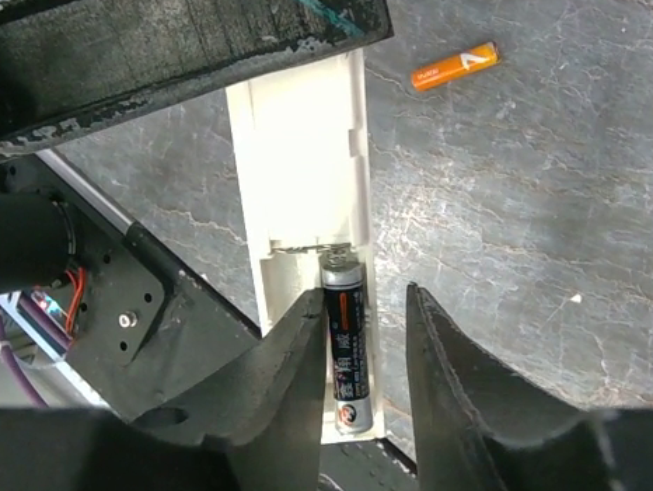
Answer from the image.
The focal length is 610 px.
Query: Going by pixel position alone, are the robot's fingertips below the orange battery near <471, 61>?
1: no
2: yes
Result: 2
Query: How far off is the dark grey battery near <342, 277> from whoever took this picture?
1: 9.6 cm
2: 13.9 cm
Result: 2
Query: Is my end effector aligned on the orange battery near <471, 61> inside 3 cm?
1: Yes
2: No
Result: 2
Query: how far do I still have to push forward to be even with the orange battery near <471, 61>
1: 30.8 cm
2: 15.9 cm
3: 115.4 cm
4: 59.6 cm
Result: 2
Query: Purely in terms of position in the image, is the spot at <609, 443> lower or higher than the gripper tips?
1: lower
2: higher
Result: 1
